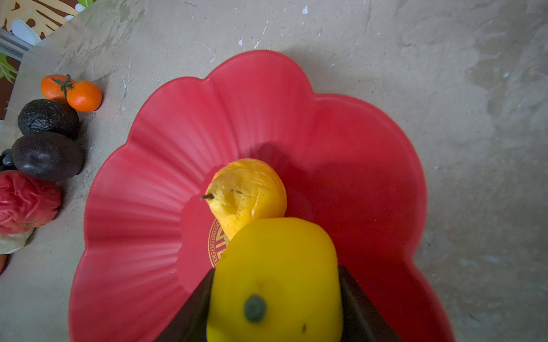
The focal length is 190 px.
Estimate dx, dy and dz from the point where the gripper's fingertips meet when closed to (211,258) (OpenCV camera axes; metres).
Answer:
(-0.054, 0.022, 0.075)

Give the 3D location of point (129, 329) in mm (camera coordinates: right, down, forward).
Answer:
(-113, 117, 150)

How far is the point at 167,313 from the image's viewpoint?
160 millimetres

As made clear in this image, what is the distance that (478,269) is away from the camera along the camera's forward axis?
10.7 cm

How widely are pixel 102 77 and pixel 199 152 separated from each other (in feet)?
0.87

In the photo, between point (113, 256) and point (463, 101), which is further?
point (113, 256)

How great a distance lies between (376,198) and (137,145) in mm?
192

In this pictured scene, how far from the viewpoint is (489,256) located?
0.350 ft

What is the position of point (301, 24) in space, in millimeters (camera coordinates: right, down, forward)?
(26, -131, 183)

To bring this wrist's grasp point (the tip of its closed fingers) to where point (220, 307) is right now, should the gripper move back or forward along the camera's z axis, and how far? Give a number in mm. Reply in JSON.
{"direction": "back", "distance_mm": 25}

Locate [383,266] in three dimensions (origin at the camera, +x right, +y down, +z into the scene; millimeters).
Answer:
(51, 42, 90)

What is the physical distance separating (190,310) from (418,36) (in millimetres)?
209

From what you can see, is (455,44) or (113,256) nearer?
(455,44)

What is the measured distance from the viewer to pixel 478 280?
4.19 inches

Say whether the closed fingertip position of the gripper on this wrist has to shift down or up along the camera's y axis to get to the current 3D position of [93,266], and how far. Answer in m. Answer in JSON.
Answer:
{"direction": "down", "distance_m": 0.024}

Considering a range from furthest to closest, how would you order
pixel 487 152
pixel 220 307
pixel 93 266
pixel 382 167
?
1. pixel 93 266
2. pixel 487 152
3. pixel 382 167
4. pixel 220 307

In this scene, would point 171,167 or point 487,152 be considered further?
point 171,167

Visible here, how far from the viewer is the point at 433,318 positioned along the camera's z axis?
72 mm

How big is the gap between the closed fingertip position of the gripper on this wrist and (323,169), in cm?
7.0

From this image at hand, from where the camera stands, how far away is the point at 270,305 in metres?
0.06

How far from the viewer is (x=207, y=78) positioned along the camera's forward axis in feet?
0.49

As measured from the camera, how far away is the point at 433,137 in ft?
0.41

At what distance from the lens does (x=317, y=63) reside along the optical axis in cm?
16.9

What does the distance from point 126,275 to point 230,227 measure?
12.9cm

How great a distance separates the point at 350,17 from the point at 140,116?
199mm

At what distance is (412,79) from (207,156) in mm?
177

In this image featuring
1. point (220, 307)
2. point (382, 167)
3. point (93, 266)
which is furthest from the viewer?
point (93, 266)
